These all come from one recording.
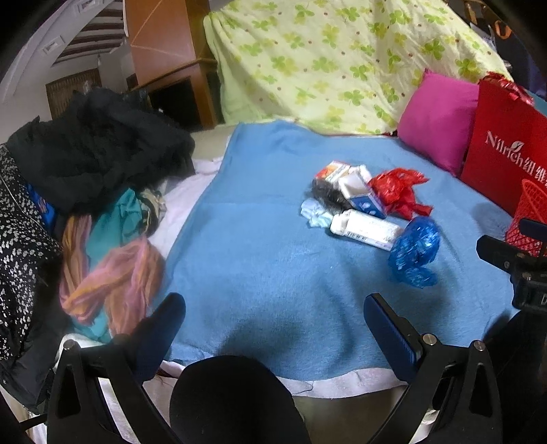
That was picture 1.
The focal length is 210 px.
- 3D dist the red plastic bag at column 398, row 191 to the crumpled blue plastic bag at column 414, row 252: 15 cm
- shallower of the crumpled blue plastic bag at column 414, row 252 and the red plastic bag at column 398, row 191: the crumpled blue plastic bag
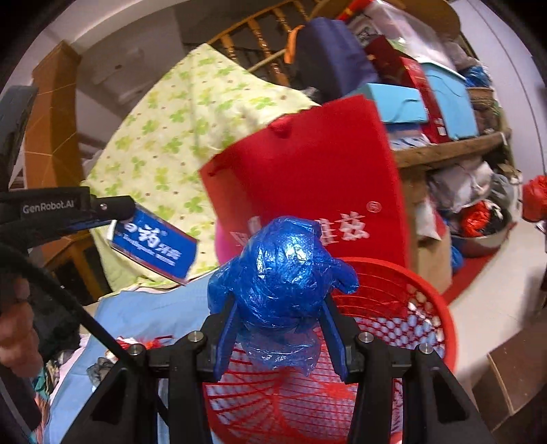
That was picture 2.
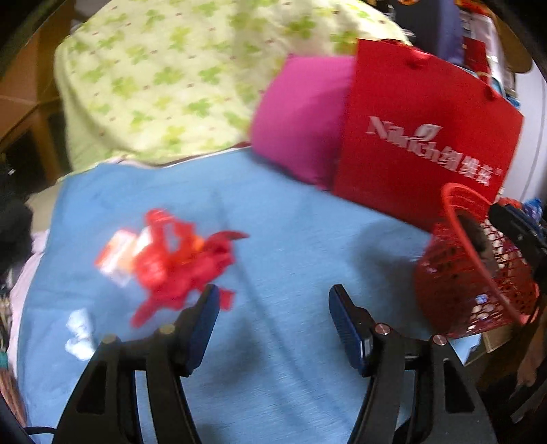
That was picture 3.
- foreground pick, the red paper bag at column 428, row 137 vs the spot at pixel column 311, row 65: the red paper bag at column 428, row 137
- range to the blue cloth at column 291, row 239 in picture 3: 33 cm
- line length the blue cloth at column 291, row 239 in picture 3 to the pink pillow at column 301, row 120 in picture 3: 27 cm
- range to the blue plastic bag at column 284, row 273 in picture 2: 10 cm
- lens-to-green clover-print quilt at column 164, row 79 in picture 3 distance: 60 cm
